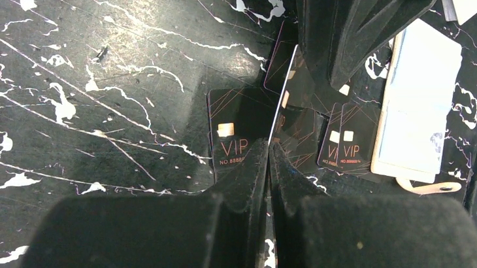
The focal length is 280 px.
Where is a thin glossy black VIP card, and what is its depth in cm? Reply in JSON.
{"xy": [241, 108], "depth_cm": 19.8}
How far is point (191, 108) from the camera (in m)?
0.185
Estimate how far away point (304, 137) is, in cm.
22.6
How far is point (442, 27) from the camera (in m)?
0.310
